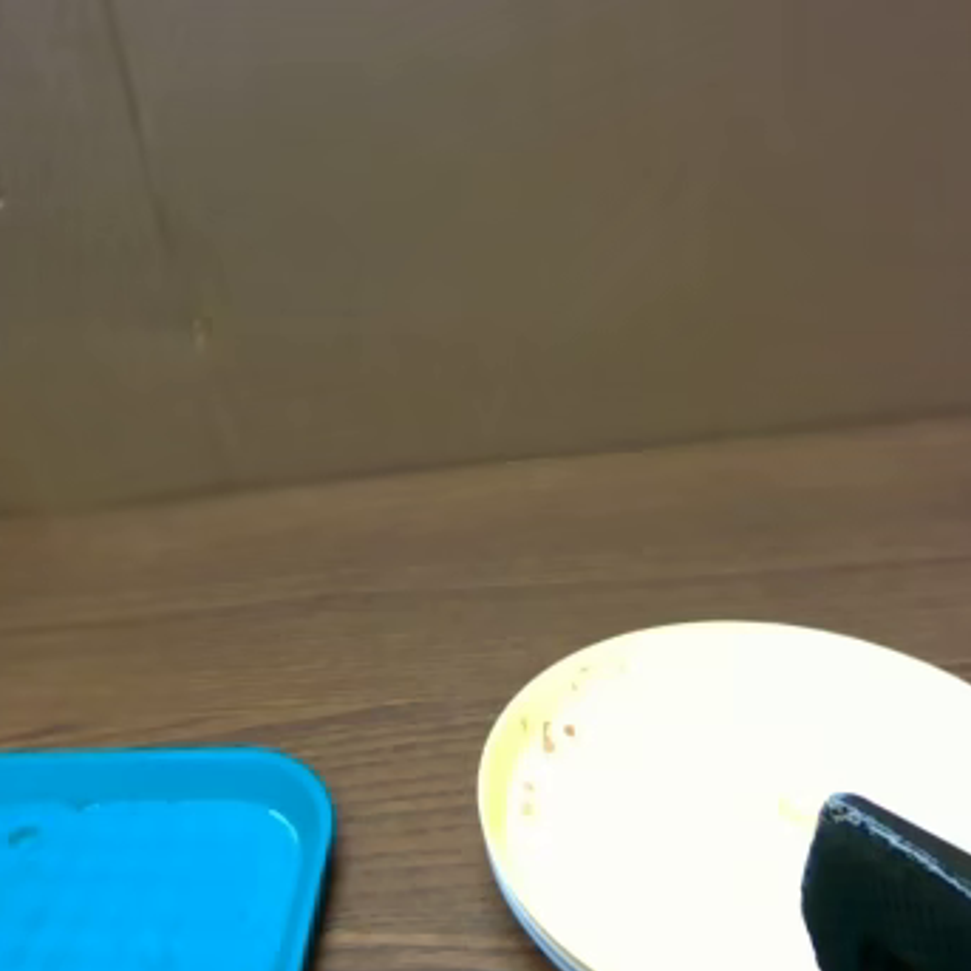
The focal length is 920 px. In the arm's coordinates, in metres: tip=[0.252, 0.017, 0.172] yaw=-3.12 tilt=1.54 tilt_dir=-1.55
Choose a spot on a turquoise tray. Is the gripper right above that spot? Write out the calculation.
Turquoise tray: pixel (128, 859)
Spot straight below the gripper: below the image
Offset right in the image ≈ -0.120 m
Offset up in the image ≈ 0.183 m
Image right, in the arm's axes = (cos(yaw), sin(yaw)) = (cos(-3.12), sin(-3.12)) = (-1.000, -0.022)
Image up, in the arm's axes = (-sin(yaw), cos(yaw)) = (0.022, -1.000)
Move = offset right × image right + offset up × image up = -0.120 × (-1.000, -0.022) + 0.183 × (0.022, -1.000) = (0.124, -0.180) m
New position = tip + move = (0.252, 0.017) + (0.124, -0.180) = (0.376, -0.163) m
Distance to move = √(0.124² + (-0.180)²) = 0.219 m
Lined up (within 0.02 m)? 0.219 ≥ 0.02, so no
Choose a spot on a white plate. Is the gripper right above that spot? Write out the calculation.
White plate: pixel (675, 745)
Spot straight below the gripper: below the image
Offset right in the image ≈ 0.090 m
Offset up in the image ≈ 0.198 m
Image right, in the arm's axes = (cos(yaw), sin(yaw)) = (cos(-3.12), sin(-3.12)) = (-1.000, -0.022)
Image up, in the arm's axes = (-sin(yaw), cos(yaw)) = (0.022, -1.000)
Move = offset right × image right + offset up × image up = 0.090 × (-1.000, -0.022) + 0.198 × (0.022, -1.000) = (-0.086, -0.200) m
New position = tip + move = (0.252, 0.017) + (-0.086, -0.200) = (0.166, -0.183) m
Distance to move = √((-0.086)² + (-0.200)²) = 0.218 m
Lined up (within 0.02 m)? 0.218 ≥ 0.02, so no
